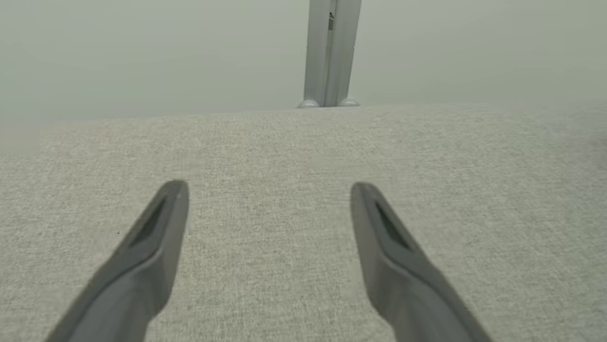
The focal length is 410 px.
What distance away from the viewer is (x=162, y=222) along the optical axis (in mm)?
85

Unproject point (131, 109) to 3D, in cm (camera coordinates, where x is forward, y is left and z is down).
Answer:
(62.9, 27.9, -10.1)

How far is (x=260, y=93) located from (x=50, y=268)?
1.663 feet

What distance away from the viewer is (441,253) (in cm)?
21.7

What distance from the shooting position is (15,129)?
0.312 meters

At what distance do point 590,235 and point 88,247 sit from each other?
0.271m

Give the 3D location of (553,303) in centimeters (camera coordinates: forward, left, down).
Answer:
(19.7, -11.3, 6.0)

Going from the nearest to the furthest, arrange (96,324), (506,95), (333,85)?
(96,324), (333,85), (506,95)

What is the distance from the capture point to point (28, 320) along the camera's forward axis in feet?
0.539

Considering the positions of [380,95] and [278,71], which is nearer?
[278,71]

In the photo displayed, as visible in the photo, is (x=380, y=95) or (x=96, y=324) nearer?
(x=96, y=324)

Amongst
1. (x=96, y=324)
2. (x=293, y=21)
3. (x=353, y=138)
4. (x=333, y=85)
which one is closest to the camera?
(x=96, y=324)

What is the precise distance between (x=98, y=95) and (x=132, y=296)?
62.8 centimetres

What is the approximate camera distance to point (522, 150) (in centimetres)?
31.6

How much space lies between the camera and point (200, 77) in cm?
62.5

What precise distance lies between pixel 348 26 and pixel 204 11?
218 millimetres

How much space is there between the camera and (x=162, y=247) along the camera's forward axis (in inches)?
3.10

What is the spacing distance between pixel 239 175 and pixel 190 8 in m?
0.402

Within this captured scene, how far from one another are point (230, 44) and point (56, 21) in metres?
0.251

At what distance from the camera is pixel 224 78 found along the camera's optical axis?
63.5 cm

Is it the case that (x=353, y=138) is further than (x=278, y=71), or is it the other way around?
(x=278, y=71)

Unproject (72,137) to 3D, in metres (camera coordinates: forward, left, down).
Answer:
(0.303, 0.184, -0.027)

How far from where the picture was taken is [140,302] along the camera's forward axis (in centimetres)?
7.1
